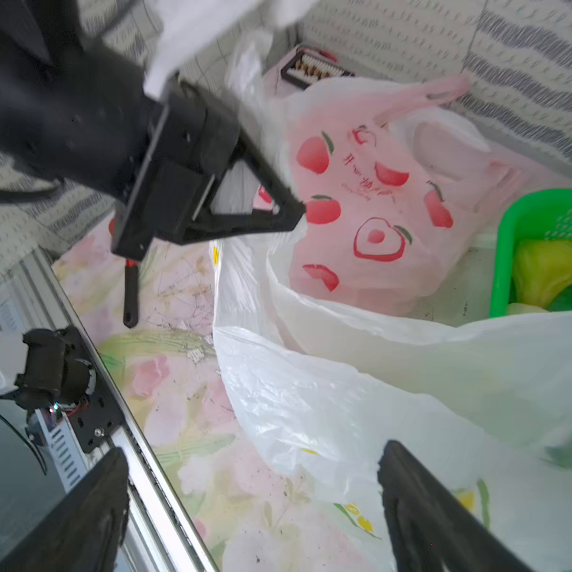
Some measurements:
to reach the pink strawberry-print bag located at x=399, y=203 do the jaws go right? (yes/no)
yes
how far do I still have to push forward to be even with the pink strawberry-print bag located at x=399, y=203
about 36.1 cm
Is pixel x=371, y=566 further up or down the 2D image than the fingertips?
down
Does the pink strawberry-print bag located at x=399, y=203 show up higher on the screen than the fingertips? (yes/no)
yes
